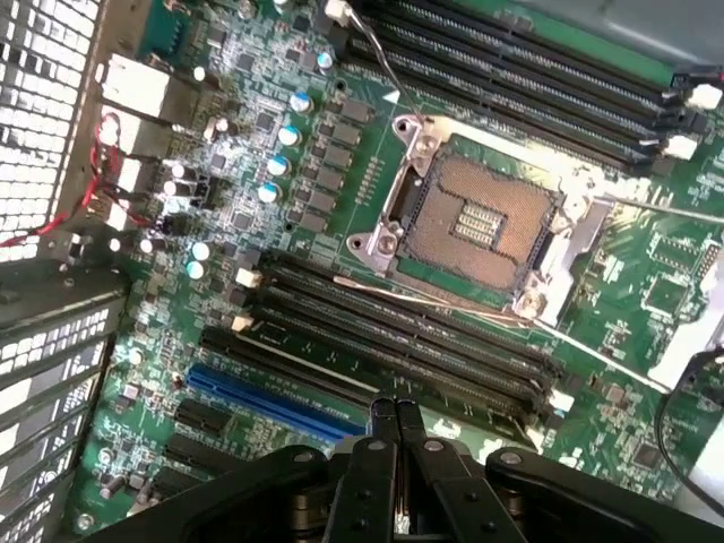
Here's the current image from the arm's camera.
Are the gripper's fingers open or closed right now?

The gripper looks closed, with its fingertips close together.

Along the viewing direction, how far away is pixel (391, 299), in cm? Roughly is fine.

20 centimetres

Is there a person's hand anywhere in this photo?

No, there is no hand in view.

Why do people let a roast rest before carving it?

Resting lets the juices settle back into the meat, so less runs out when it is cut.

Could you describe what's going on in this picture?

A black gripper reaches in from the bottom edge over a green circuit board mounted in a metal case. The board has a square socket in a silver frame, rows of long dark slots and one blue slot. Perforated metal and a few red wires are visible on the left.

